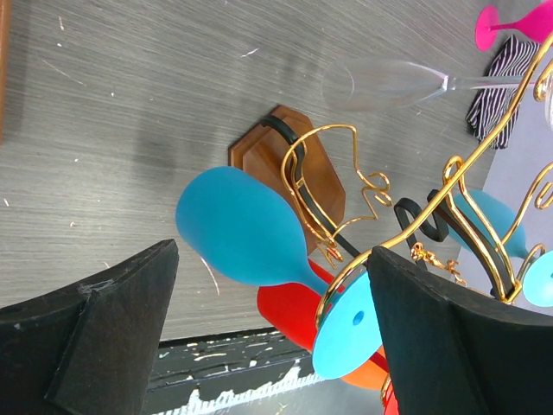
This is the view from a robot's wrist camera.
**Question:** Okay, the spot at (235, 367) versus the spot at (47, 217): which one's closer to the camera?
**Answer:** It's the spot at (47, 217).

**Question:** Guess how far the spot at (465, 393) is from the lens. I need it in cm.
**Answer:** It's about 7.4 centimeters away.

**Question:** Report the depth difference of the spot at (51, 119) with respect to the spot at (43, 388). I need it in cm.
**Answer:** Depth difference is 24.1 centimeters.

**Question:** Is it more than 30 centimeters from the camera to the spot at (477, 30)?
**Answer:** Yes

**Question:** Distance of the spot at (456, 246) from the lens, in cm?
**Answer:** Around 80.8 centimeters.

**Question:** What's the distance between the spot at (43, 388) and the spot at (456, 246), in cm?
**Answer:** The distance is about 88.5 centimeters.

